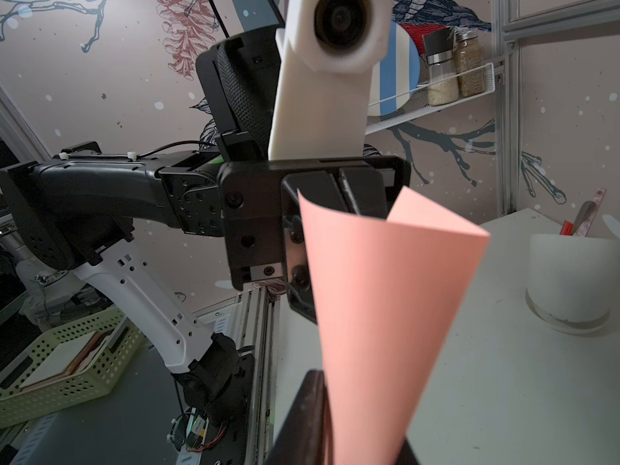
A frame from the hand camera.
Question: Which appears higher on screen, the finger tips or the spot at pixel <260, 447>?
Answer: The finger tips.

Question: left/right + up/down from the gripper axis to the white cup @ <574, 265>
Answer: 32.9 cm to the right, then 14.2 cm down.

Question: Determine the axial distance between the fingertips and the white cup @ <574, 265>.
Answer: 27.2 cm.

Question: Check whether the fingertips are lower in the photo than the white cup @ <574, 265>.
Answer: Yes.

